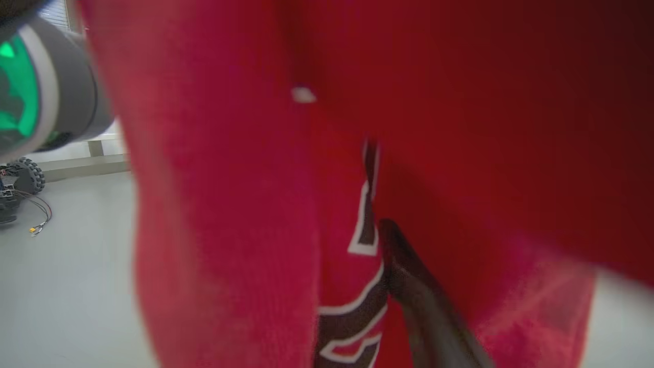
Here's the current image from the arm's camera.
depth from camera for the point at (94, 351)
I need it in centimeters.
55.2 centimetres
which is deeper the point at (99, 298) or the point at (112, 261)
the point at (112, 261)
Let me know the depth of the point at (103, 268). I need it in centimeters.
75.3 centimetres
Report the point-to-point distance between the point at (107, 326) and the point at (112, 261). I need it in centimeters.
22.7 centimetres
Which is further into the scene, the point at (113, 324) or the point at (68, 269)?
the point at (68, 269)
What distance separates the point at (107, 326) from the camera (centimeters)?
61.4 centimetres
